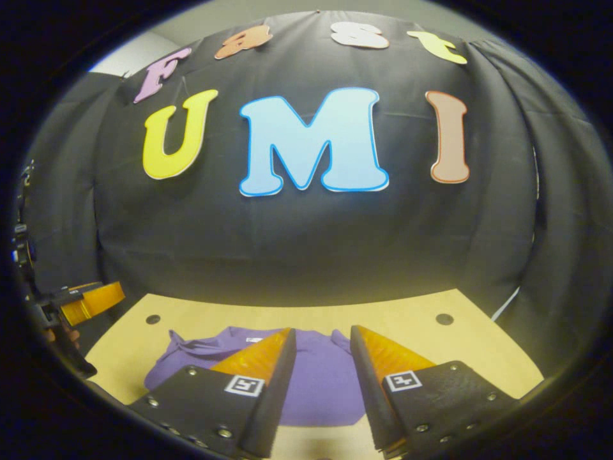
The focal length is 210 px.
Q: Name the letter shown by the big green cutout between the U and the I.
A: The big cutout between the U and the I is blue, not green, and it is the letter M.
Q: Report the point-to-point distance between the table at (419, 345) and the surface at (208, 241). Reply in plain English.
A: Close to 61.3 cm.
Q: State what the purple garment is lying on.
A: A light wooden table
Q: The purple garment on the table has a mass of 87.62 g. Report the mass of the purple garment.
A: The purple garment has a mass of 87.62 g.
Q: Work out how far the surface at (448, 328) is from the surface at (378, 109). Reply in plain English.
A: Close to 64.8 cm.
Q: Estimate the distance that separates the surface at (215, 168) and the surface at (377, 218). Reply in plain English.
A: Approximately 43.7 cm.
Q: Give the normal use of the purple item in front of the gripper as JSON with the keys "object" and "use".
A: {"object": "purple garment", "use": "wearing as clothing"}
